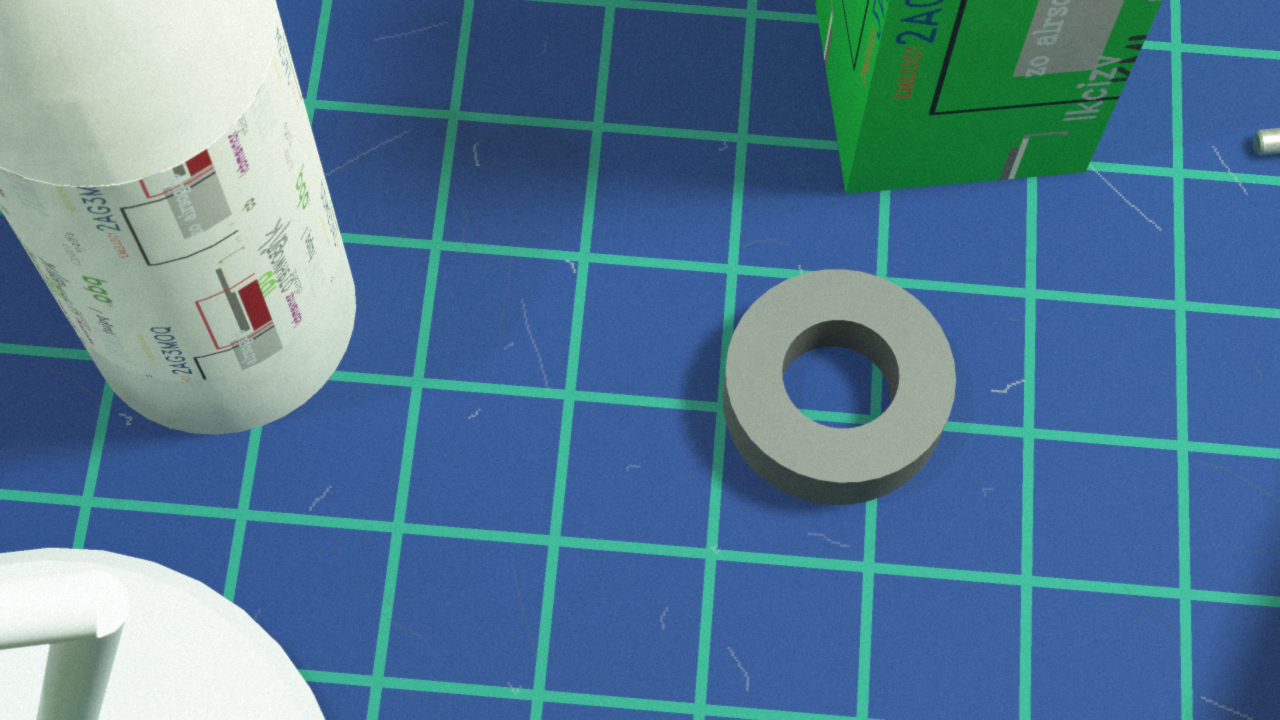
(1) Give the depth of point (314, 300) relative to the camera.
A: 54.1 centimetres
B: 32.5 centimetres
Solution: A
(2) How much further from the camera does point (310, 35) appear to be than point (1054, 46)?
A: 5.5 centimetres
B: 13.5 centimetres
C: 8.6 centimetres
Solution: C
(3) Which is closest to the camera between point (285, 6) and point (120, 693)?
A: point (120, 693)
B: point (285, 6)
Solution: A
(4) How far away does point (839, 93) sit from the point where this was shot?
A: 13.2 centimetres
B: 60.1 centimetres
C: 6.2 centimetres
D: 28.1 centimetres
Solution: B
(5) What's the z-distance of point (1028, 465) from the camera?
A: 258.9 centimetres
B: 57.6 centimetres
C: 122.1 centimetres
Solution: B
